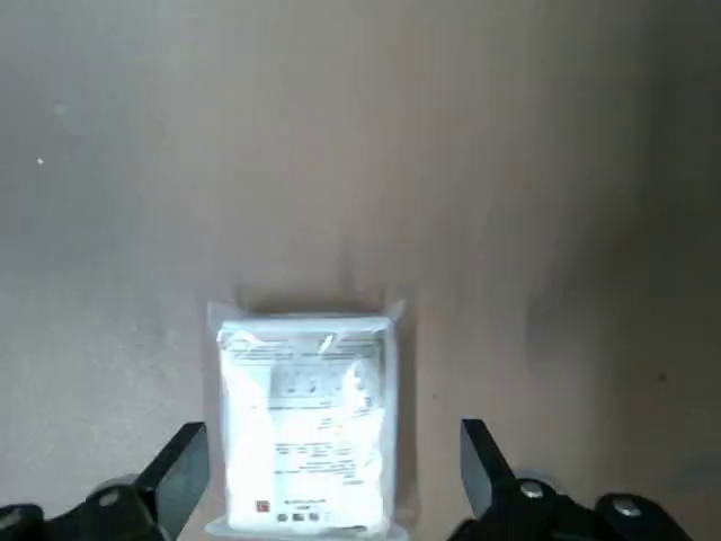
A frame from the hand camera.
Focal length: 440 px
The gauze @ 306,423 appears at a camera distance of 19 centimetres.
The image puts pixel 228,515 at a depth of 20 centimetres.
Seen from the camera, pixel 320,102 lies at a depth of 19 centimetres.
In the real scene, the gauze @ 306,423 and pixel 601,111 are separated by 19 centimetres, point to point.
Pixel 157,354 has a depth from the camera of 20 centimetres.
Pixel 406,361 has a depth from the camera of 20 centimetres.
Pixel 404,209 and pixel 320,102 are 6 centimetres apart.
